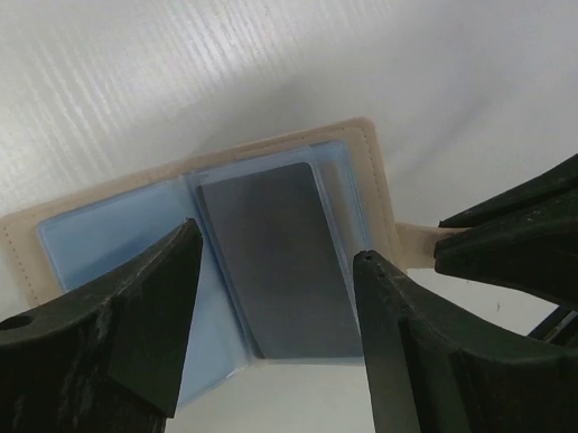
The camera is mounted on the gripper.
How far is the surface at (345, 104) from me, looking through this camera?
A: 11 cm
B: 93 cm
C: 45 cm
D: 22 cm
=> D
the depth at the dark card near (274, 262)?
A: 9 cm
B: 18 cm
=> B
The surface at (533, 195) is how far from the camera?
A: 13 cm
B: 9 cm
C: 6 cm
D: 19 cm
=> A
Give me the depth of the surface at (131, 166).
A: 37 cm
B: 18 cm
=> B
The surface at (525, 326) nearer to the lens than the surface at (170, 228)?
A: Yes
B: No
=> B
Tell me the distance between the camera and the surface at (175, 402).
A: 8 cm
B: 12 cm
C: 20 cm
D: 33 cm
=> B
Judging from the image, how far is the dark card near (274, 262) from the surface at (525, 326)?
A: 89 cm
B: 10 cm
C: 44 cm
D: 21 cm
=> D
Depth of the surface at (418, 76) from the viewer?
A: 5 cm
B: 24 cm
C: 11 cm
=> B
